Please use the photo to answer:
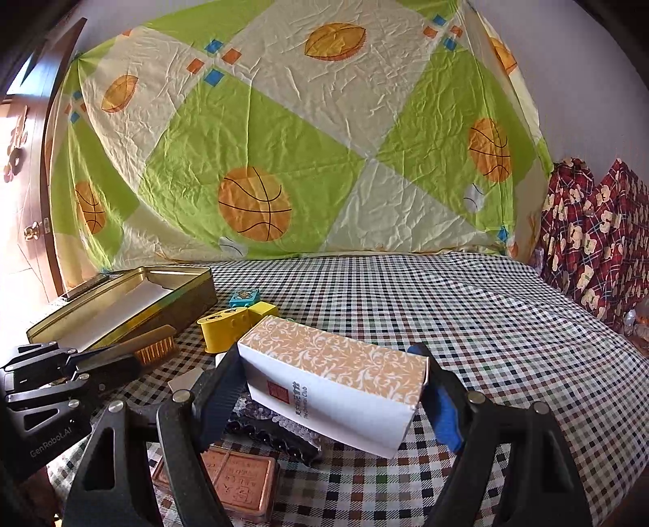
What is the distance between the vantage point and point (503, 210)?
0.477 m

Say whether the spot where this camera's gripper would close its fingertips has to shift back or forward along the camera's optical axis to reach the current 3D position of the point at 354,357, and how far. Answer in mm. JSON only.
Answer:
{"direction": "back", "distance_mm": 37}

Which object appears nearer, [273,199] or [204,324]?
[204,324]

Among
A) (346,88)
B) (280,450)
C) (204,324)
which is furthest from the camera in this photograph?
(346,88)

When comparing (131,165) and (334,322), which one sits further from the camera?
(131,165)

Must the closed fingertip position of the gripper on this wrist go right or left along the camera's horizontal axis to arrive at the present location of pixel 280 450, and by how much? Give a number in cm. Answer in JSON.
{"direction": "left", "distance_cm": 2.9}

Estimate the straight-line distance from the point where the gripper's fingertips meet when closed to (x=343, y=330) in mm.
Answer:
153

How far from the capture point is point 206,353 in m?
0.235

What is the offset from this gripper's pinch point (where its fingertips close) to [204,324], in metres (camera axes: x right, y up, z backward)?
(-0.118, -0.007, -0.085)

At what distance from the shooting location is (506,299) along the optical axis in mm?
310

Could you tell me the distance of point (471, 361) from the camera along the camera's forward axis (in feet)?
0.675

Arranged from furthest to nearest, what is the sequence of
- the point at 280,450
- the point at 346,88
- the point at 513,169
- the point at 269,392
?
the point at 513,169 > the point at 346,88 > the point at 280,450 > the point at 269,392

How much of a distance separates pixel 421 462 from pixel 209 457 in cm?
13.1

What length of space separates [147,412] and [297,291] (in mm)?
328

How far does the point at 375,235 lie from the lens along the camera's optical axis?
516mm

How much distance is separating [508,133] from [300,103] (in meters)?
0.509

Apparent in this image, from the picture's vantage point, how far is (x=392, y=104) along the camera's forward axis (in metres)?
0.414

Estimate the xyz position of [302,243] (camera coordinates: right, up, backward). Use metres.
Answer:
(-0.052, 0.075, -0.518)

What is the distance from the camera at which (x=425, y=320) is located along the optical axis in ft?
0.940

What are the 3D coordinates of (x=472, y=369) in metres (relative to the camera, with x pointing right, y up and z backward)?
(0.137, -0.085, -0.195)

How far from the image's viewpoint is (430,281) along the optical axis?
398 mm

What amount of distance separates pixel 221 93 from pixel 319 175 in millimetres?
292

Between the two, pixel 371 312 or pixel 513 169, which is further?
pixel 513 169

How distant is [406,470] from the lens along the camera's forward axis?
0.114m

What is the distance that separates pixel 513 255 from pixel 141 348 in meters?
0.715

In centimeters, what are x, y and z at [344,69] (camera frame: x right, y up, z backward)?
(3.6, 44.0, -38.4)

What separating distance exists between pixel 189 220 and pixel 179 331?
32.0cm
